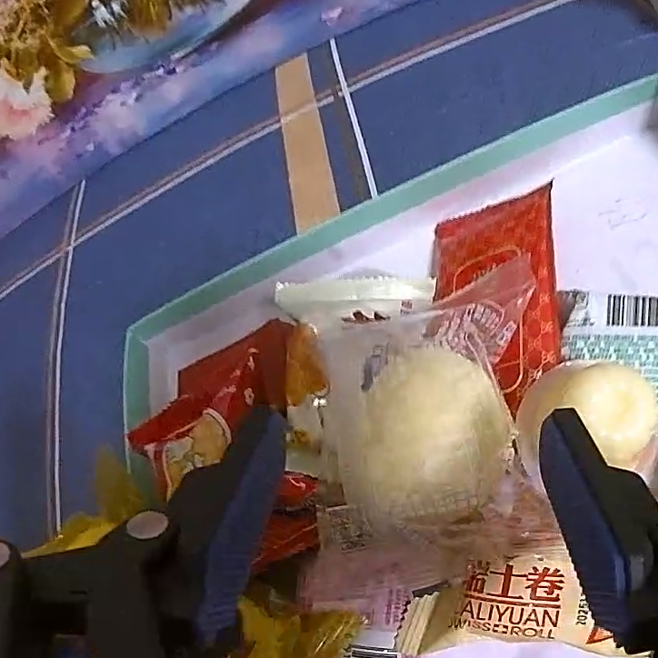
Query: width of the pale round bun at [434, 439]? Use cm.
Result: I'd say 4.2 centimeters.
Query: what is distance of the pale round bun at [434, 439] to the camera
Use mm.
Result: 144 millimeters, roughly.
